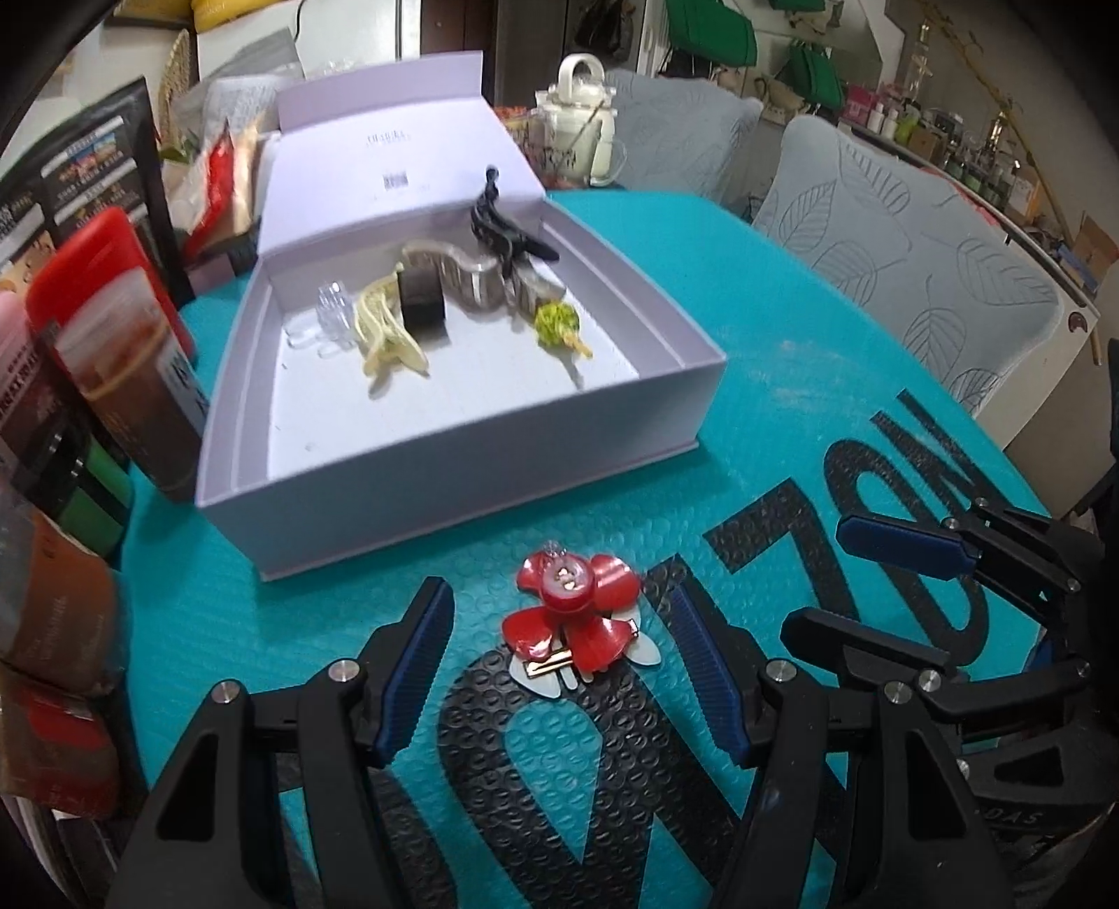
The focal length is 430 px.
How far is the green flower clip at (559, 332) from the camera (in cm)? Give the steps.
Real span ~ 2.7 cm
Edge pixels: (537, 341), (580, 325)
Span in pixels = sqrt((580 - 537)**2 + (341 - 325)**2) = 46 px
Distance = focal length * real span / span in pixels = 430 * 2.7 / 46 = 25.2 cm
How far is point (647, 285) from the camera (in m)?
0.210
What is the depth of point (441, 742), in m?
0.128
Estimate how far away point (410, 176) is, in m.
0.264
